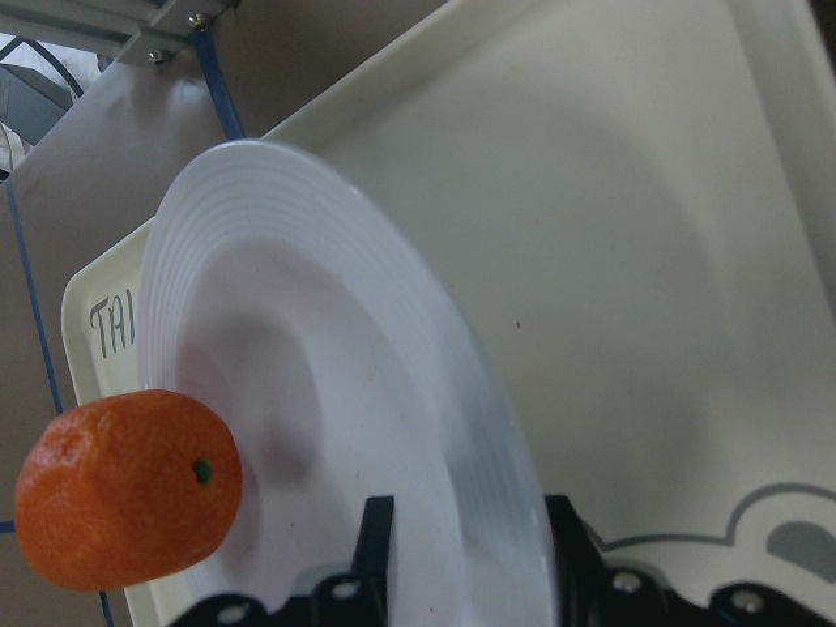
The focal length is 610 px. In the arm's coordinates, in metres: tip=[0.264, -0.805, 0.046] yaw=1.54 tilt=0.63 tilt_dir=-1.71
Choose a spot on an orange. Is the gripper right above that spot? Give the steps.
Orange: pixel (128, 487)
Going straight down, the gripper lands at: (465, 532)
Gap right in the image ≈ -0.117 m
Gap up in the image ≈ -0.002 m
Image right, in the arm's axes = (cos(yaw), sin(yaw)) = (cos(1.54), sin(1.54)) = (0.031, 1.000)
Image up, in the arm's axes = (-sin(yaw), cos(yaw)) = (-1.000, 0.031)
Move = gap right × image right + gap up × image up = -0.117 × (0.031, 1.000) + (-0.002) × (-1.000, 0.031) = (-0.002, -0.117) m
Goal = tip + move = (0.264, -0.805) + (-0.002, -0.117) = (0.262, -0.922) m
Distance to move = √((-0.002)² + (-0.117)²) = 0.117 m
Lined up (within 0.02 m)? 0.117 ≥ 0.02, so no
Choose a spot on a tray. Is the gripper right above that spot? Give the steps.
Tray: pixel (653, 235)
Going straight down, the gripper lands at: (465, 532)
Gap right in the image ≈ 0.038 m
Gap up in the image ≈ 0.077 m
Image right, in the arm's axes = (cos(yaw), sin(yaw)) = (cos(1.54), sin(1.54)) = (0.031, 1.000)
Image up, in the arm's axes = (-sin(yaw), cos(yaw)) = (-1.000, 0.031)
Move = gap right × image right + gap up × image up = 0.038 × (0.031, 1.000) + 0.077 × (-1.000, 0.031) = (-0.076, 0.040) m
Goal = tip + move = (0.264, -0.805) + (-0.076, 0.040) = (0.188, -0.765) m
Distance to move = √((-0.076)² + 0.040²) = 0.086 m
Lined up (within 0.02 m)? 0.086 ≥ 0.02, so no
